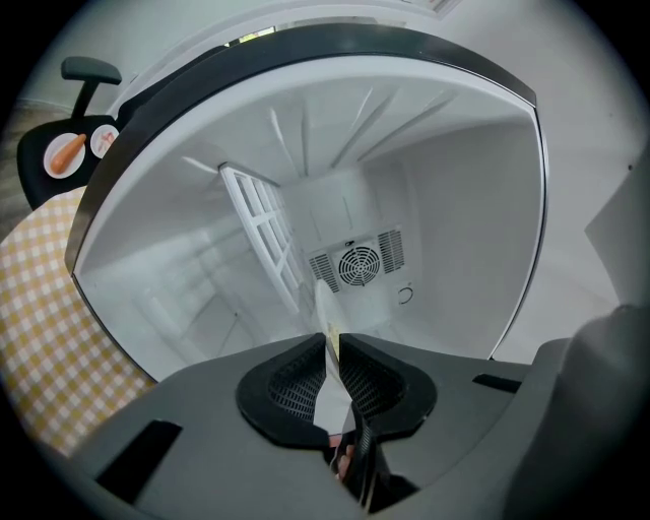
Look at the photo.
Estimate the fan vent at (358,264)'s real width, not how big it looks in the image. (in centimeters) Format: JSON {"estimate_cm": 8.2}
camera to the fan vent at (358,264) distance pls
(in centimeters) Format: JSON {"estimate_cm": 28.0}
